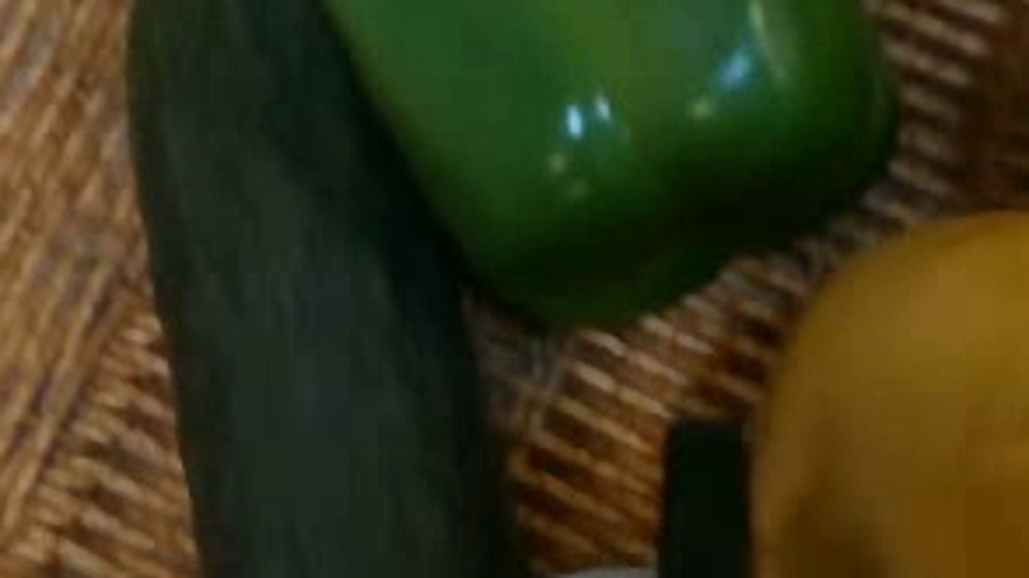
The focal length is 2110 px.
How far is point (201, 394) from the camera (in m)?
0.29
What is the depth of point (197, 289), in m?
0.29
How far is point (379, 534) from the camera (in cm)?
27.3
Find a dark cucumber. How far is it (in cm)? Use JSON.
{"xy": [337, 450], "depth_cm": 27.7}
